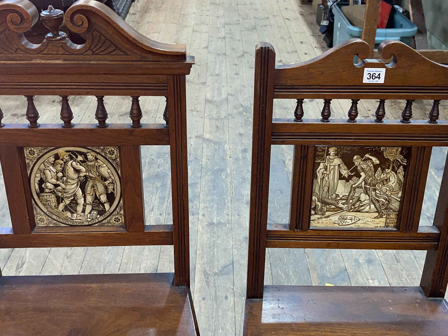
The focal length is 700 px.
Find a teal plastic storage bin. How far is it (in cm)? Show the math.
Position in the image: (381, 33)
Endpoints: (334, 28), (416, 30)
Size in pixels = √((416 − 334)² + (30 − 28)²) = 82 px
True size ≈ 38.9 cm
Depth = focal length × true size ÷ size in pixels = 700 × 38.9 ÷ 82 = 332.1 cm
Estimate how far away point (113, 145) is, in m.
1.215
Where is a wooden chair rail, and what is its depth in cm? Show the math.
Position in the image: (352, 238)
Endpoints: (267, 237), (438, 239)
Size in pixels = √((438 − 267)² + (239 − 237)²) = 171 px
True size ≈ 31.5 cm
Depth = focal length × true size ÷ size in pixels = 700 × 31.5 ÷ 171 = 128.9 cm
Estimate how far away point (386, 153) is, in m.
1.223
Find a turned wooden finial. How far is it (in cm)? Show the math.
Position in the image: (53, 23)
Endpoints: (49, 5), (57, 40)
Size in pixels = √((57 − 49)² + (40 − 5)²) = 36 px
True size ≈ 5.6 cm
Depth = focal length × true size ÷ size in pixels = 700 × 5.6 ÷ 36 = 108.9 cm
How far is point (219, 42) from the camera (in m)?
4.073
